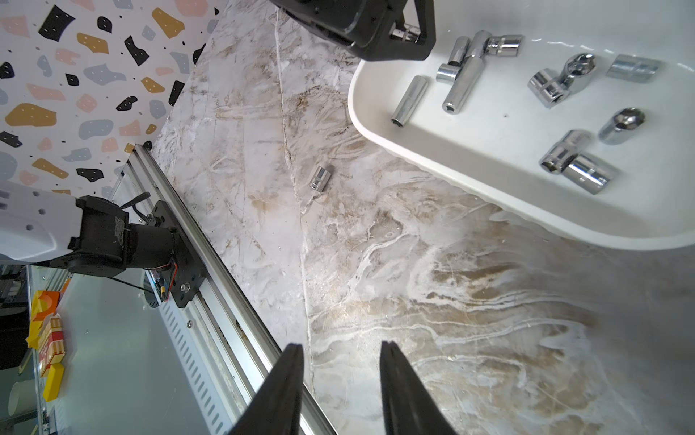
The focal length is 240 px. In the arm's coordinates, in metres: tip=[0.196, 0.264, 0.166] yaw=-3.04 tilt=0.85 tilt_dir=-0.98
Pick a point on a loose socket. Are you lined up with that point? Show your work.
Loose socket: at (320, 178)
Spot straight below the gripper: (422, 316)
Error right in the image ≈ -0.103 m
Error up in the image ≈ 0.140 m
Image right, in the arm's axes = (cos(yaw), sin(yaw)) = (cos(-3.04), sin(-3.04)) = (-0.995, -0.101)
Image up, in the arm's axes = (-sin(yaw), cos(yaw)) = (0.101, -0.995)
Move = error right * image right + error up * image up = -0.103 * (-0.995, -0.101) + 0.140 * (0.101, -0.995) = (0.117, -0.129) m
New position = tip + move = (0.196, 0.264) + (0.117, -0.129) = (0.313, 0.135) m
Length of the move = sqrt(0.117^2 + (-0.129)^2) = 0.174 m
Lined up (within 0.02 m)? 0.174 >= 0.02, so no
